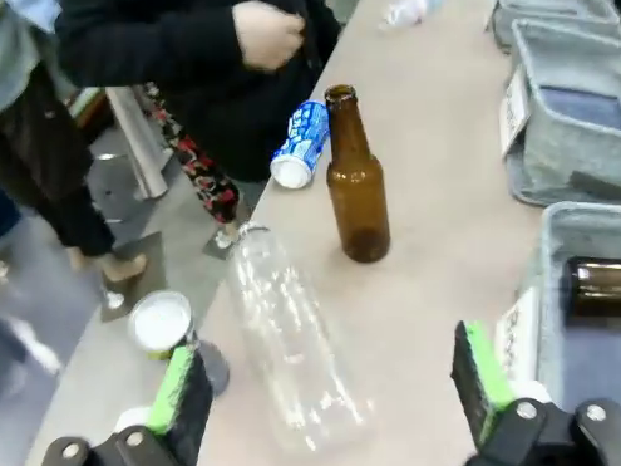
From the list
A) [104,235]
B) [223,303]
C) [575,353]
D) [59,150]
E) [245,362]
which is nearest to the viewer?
[575,353]

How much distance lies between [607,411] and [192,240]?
182.1cm

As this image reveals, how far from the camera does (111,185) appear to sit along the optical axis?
83.99 inches

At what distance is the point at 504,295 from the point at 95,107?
1971 millimetres

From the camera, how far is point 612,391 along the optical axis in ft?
1.04

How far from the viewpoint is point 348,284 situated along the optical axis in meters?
0.46

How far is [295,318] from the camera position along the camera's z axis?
445 millimetres

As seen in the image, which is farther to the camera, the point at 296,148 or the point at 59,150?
the point at 59,150

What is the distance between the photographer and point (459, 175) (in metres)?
0.53

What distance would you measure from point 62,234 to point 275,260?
4.315ft

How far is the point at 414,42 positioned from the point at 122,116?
158.7 cm

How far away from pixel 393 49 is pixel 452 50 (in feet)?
0.36

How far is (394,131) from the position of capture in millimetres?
614

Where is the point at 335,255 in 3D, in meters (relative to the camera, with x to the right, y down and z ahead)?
(0.027, 0.024, 0.489)

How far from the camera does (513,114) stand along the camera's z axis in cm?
51.3

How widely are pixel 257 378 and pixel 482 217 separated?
293 millimetres

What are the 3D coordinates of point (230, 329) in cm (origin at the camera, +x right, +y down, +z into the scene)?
(-8.1, 9.8, 45.0)

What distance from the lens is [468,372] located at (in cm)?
12.0

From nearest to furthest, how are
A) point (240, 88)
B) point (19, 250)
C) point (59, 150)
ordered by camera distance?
point (240, 88), point (59, 150), point (19, 250)

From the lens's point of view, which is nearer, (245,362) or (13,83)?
(245,362)

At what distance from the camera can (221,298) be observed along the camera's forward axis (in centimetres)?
47.8

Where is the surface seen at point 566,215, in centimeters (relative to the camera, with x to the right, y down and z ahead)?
(24.0, -1.6, 38.1)

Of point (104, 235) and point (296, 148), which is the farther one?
point (104, 235)
